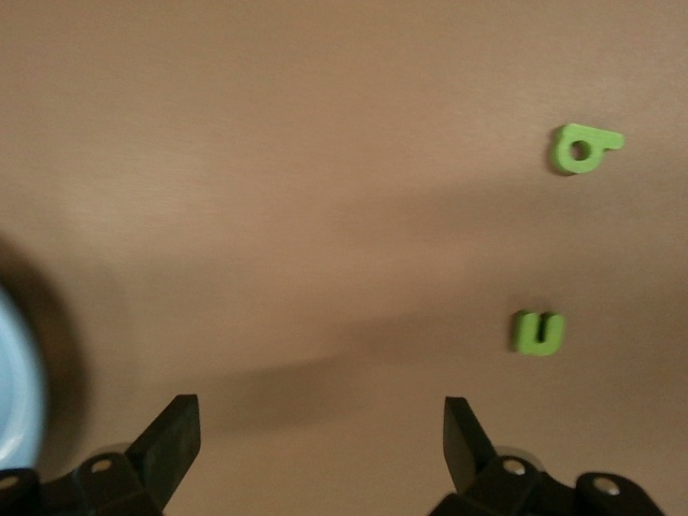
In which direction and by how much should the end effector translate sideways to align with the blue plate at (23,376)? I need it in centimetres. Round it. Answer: 16 cm left.
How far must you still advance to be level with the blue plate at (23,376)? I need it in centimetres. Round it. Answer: 5 cm.
